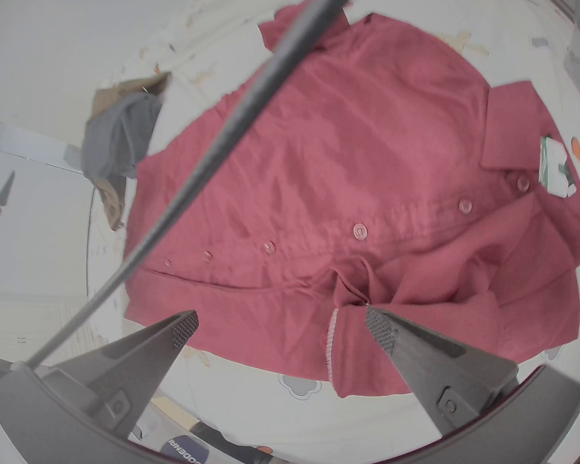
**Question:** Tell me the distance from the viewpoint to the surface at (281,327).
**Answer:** Approximately 176 mm

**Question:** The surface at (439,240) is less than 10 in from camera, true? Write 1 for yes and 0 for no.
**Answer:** 1

